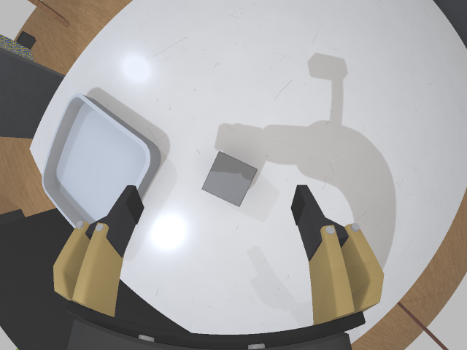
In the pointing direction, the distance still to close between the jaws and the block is 6.0 centimeters.
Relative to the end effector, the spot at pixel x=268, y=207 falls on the right.
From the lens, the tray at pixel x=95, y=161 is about 21.9 centimeters away.
